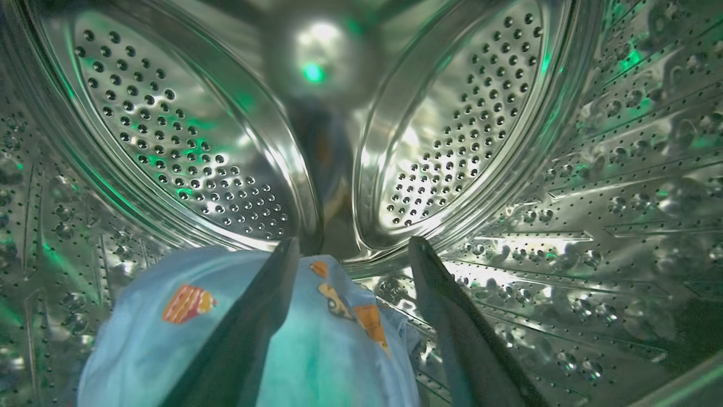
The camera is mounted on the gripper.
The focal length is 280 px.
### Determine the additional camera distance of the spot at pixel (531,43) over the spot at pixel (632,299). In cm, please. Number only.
7.4

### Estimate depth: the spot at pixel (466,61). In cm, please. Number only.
27.9

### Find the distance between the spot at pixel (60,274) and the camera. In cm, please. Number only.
20.7

